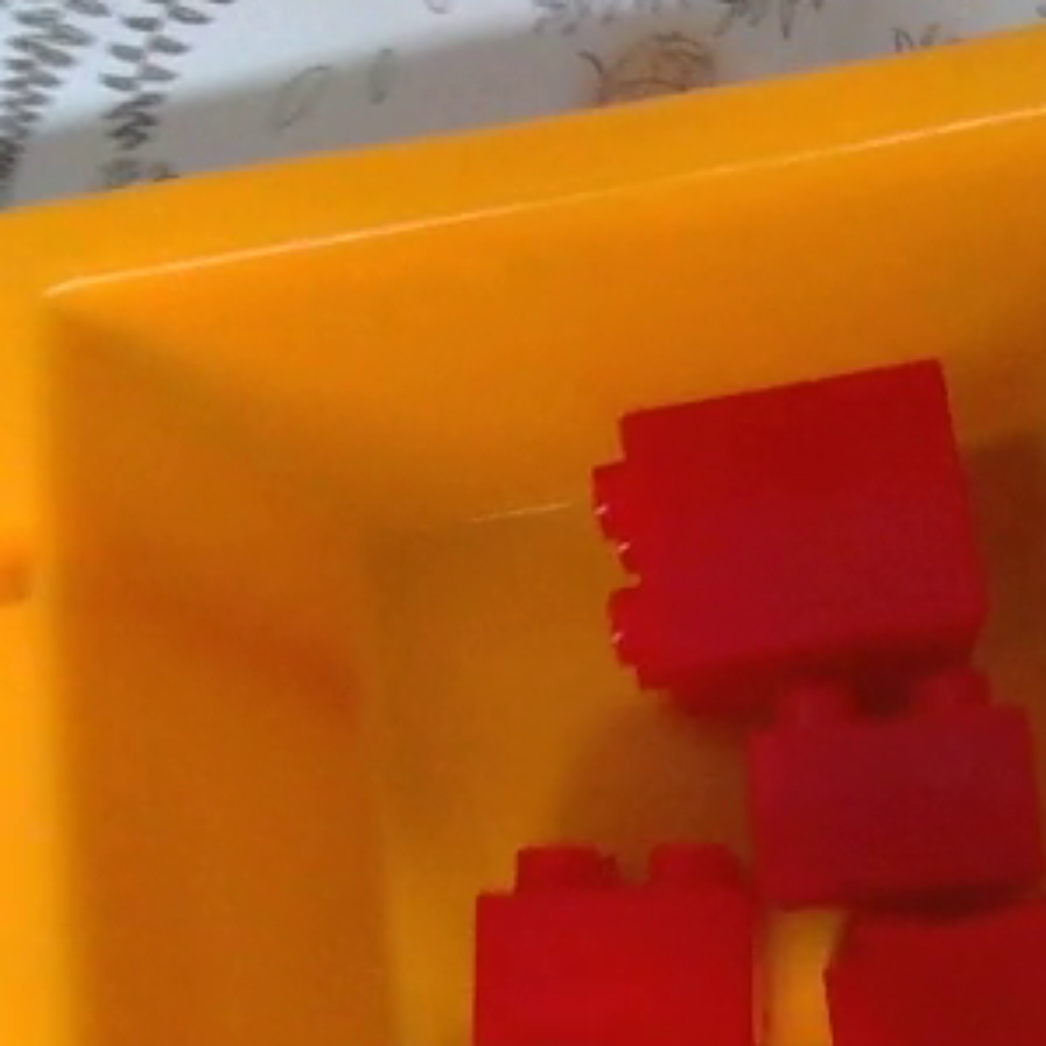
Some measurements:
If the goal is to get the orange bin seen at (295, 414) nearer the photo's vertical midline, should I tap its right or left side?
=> left
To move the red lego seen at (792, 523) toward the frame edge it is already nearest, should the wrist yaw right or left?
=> left
